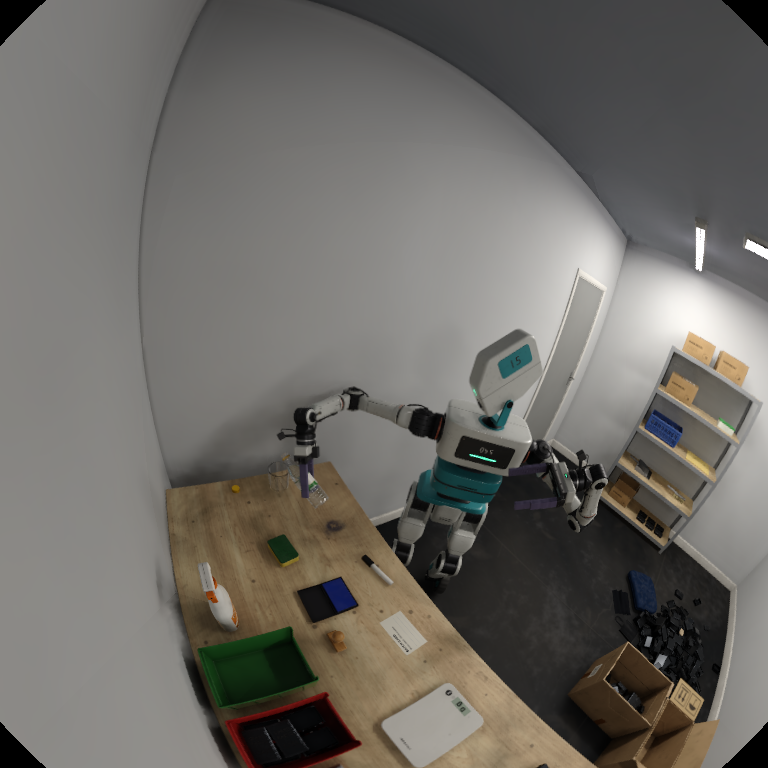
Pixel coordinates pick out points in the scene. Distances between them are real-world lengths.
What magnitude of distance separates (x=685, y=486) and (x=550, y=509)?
169.7cm

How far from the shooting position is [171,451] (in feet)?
3.285

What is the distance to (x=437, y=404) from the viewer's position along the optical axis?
5.750 ft

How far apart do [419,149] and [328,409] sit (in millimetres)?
1068

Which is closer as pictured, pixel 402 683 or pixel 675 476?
pixel 402 683

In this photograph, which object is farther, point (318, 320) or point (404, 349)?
point (404, 349)

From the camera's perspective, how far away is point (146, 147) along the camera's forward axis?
464 millimetres

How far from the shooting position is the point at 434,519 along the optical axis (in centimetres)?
133.6

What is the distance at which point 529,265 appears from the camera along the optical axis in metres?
1.630

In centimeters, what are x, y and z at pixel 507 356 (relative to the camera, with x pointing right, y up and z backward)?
(37.7, 8.4, -88.7)

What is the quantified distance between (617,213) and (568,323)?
114.1 cm

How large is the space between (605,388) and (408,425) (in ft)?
9.865

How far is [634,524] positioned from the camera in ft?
7.226

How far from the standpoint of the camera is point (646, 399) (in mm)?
2469

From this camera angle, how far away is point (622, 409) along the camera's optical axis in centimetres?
272.0

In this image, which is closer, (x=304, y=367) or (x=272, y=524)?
(x=272, y=524)

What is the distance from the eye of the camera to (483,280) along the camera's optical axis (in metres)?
1.478

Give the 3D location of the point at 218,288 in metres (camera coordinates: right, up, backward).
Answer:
(-0.530, 0.306, -0.857)

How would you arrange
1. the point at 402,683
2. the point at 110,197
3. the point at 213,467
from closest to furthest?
the point at 110,197, the point at 402,683, the point at 213,467

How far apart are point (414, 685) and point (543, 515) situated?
7.722 feet

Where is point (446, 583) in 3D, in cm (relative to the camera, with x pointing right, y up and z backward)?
(36.7, -117.1, -152.4)

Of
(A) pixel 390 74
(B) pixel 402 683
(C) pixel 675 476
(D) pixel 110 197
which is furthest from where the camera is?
(C) pixel 675 476

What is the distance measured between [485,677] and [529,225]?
6.656 feet
